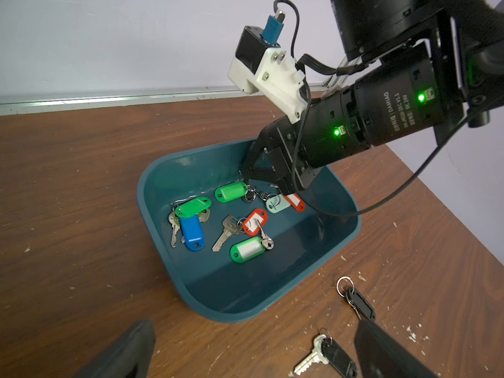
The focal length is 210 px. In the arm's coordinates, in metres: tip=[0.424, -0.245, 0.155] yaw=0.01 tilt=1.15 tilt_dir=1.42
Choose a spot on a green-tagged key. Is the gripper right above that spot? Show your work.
Green-tagged key: pixel (187, 210)
Going straight down, the gripper lands at: (201, 351)
Error right in the image ≈ -0.038 m
Error up in the image ≈ 0.131 m
Image right, in the arm's axes = (cos(yaw), sin(yaw)) = (cos(0.01), sin(0.01)) = (1.000, 0.010)
Image up, in the arm's axes = (-sin(yaw), cos(yaw)) = (-0.010, 1.000)
Move = error right · image right + error up · image up = -0.038 · (1.000, 0.010) + 0.131 · (-0.010, 1.000) = (-0.039, 0.131) m
Target = tip + move = (0.424, -0.245) + (-0.039, 0.131) = (0.385, -0.114) m
Length of the move = √((-0.039)² + 0.131²) = 0.137 m
Lined up (within 0.02 m)? 0.137 ≥ 0.02, so no
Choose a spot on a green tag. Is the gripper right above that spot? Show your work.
Green tag: pixel (244, 250)
Going straight down, the gripper lands at: (201, 351)
Error right in the image ≈ 0.037 m
Error up in the image ≈ 0.097 m
Image right, in the arm's axes = (cos(yaw), sin(yaw)) = (cos(0.01), sin(0.01)) = (1.000, 0.010)
Image up, in the arm's axes = (-sin(yaw), cos(yaw)) = (-0.010, 1.000)
Move = error right · image right + error up · image up = 0.037 · (1.000, 0.010) + 0.097 · (-0.010, 1.000) = (0.036, 0.097) m
Target = tip + move = (0.424, -0.245) + (0.036, 0.097) = (0.460, -0.148) m
Length of the move = √(0.036² + 0.097²) = 0.103 m
Lined up (within 0.02 m)? 0.103 ≥ 0.02, so no
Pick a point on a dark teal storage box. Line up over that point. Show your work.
Dark teal storage box: pixel (227, 290)
Going straight down, the gripper lands at: (201, 351)
Error right in the image ≈ 0.022 m
Error up in the image ≈ 0.054 m
Image right, in the arm's axes = (cos(yaw), sin(yaw)) = (cos(0.01), sin(0.01)) = (1.000, 0.010)
Image up, in the arm's axes = (-sin(yaw), cos(yaw)) = (-0.010, 1.000)
Move = error right · image right + error up · image up = 0.022 · (1.000, 0.010) + 0.054 · (-0.010, 1.000) = (0.021, 0.054) m
Target = tip + move = (0.424, -0.245) + (0.021, 0.054) = (0.445, -0.191) m
Length of the move = √(0.021² + 0.054²) = 0.058 m
Already lined up (within 0.02 m)? 0.058 ≥ 0.02, so no
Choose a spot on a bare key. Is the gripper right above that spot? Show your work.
Bare key: pixel (232, 224)
Going straight down, the gripper lands at: (201, 351)
Error right in the image ≈ 0.020 m
Error up in the image ≈ 0.131 m
Image right, in the arm's axes = (cos(yaw), sin(yaw)) = (cos(0.01), sin(0.01)) = (1.000, 0.010)
Image up, in the arm's axes = (-sin(yaw), cos(yaw)) = (-0.010, 1.000)
Move = error right · image right + error up · image up = 0.020 · (1.000, 0.010) + 0.131 · (-0.010, 1.000) = (0.019, 0.131) m
Target = tip + move = (0.424, -0.245) + (0.019, 0.131) = (0.443, -0.114) m
Length of the move = √(0.019² + 0.131²) = 0.132 m
Lined up (within 0.02 m)? 0.132 ≥ 0.02, so no
